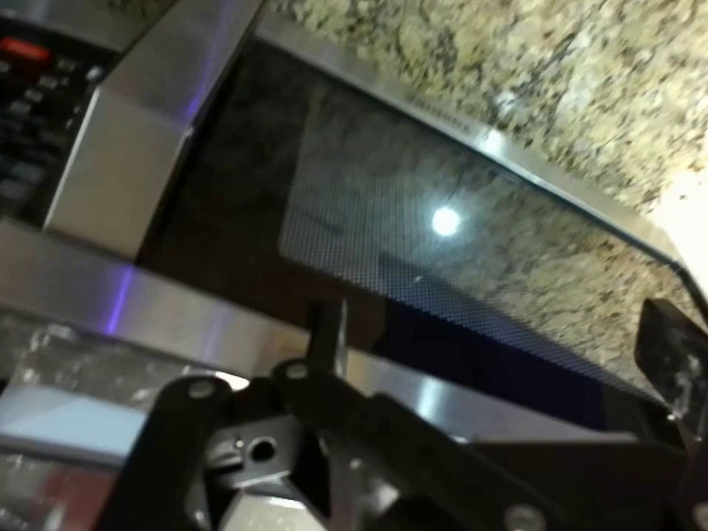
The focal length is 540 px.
Question: Estimate how far from the lens point [16, 428] is.
Answer: Approximately 18 centimetres.

Question: Estimate how far from the lens point [705, 343] is.
Answer: Approximately 12 centimetres.

Question: Estimate how far from the lens point [516, 501] is.
Answer: Approximately 7 centimetres.

Question: Estimate how far from the lens point [323, 393] is.
Answer: Approximately 11 centimetres.

Question: Estimate how far from the lens point [598, 155] is.
Answer: Approximately 42 centimetres.

Question: Estimate how far from the lens point [703, 404] is.
Answer: Approximately 12 centimetres.

Question: How far off is point [365, 410] from whoever took this picture?
Answer: 9 centimetres from the camera.

Question: Between point [705, 343] and point [16, 428], what's the distance?
Answer: It comes to 20 centimetres.

